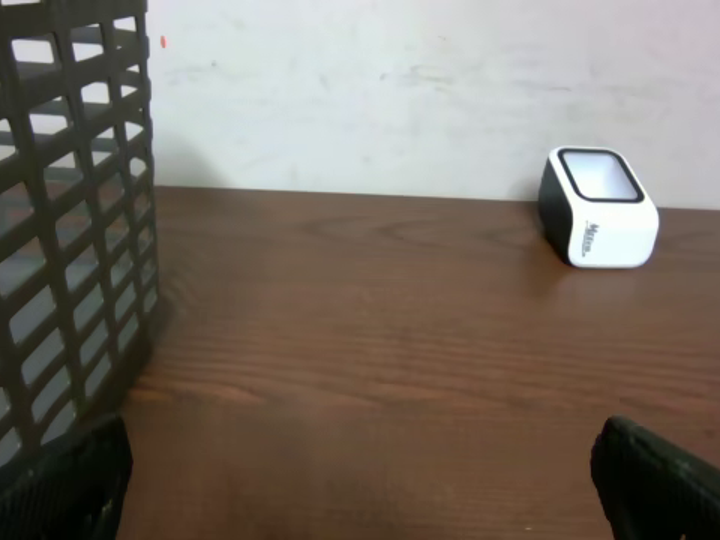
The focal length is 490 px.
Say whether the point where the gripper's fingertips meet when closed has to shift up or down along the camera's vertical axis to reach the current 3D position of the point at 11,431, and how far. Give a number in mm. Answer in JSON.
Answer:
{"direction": "down", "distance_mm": 32}

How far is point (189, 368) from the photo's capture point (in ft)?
1.104

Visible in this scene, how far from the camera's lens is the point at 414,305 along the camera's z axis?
0.415 metres

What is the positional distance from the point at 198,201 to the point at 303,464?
379 millimetres

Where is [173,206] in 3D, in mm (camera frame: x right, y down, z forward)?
(-211, -72, 551)

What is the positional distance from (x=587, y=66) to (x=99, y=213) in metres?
0.510

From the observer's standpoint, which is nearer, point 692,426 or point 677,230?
point 692,426

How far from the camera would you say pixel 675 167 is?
0.592 meters

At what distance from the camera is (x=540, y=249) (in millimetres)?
512

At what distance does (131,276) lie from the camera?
0.953 ft

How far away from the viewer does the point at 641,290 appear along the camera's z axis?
0.457 metres

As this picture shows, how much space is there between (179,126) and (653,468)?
0.569 meters

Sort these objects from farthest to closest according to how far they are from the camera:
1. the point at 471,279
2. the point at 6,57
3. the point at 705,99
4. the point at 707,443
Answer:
the point at 705,99, the point at 471,279, the point at 707,443, the point at 6,57

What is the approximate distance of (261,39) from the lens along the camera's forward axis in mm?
503

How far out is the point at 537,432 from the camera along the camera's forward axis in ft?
1.001

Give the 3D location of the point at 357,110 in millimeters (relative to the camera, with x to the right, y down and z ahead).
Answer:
(-3, -179, 545)

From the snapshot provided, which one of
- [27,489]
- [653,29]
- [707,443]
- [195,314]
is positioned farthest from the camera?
[653,29]

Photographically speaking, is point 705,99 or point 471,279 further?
point 705,99

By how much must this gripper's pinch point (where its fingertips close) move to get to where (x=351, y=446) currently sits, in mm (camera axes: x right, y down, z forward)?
(-4, 71, 194)

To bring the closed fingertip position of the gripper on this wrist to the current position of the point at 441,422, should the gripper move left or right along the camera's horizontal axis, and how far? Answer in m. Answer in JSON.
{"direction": "right", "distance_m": 0.053}

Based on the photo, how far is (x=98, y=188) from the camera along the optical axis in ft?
0.767

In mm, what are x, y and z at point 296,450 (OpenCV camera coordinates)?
(-37, 106, 284)

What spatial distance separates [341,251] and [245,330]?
0.147 m

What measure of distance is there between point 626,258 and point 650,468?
45.1cm

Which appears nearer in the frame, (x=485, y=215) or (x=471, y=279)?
(x=471, y=279)

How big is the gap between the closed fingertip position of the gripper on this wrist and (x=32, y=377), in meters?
0.180

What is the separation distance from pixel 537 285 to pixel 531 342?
0.088m
